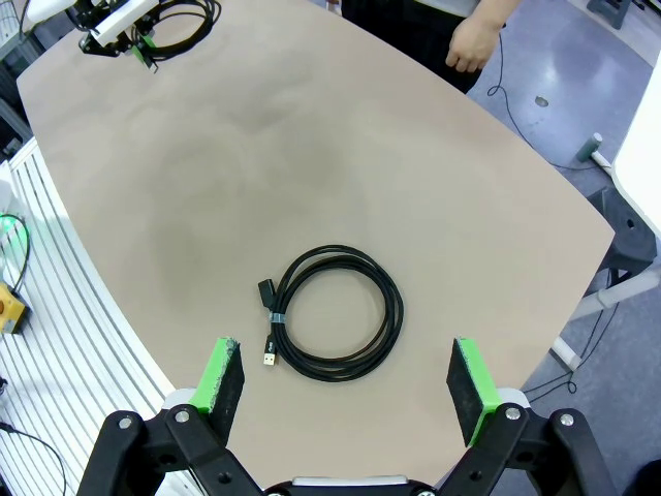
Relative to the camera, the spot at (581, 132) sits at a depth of 61.3 inches.
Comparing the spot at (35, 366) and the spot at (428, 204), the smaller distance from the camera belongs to the spot at (428, 204).
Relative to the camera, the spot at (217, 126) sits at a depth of 20.9 inches.
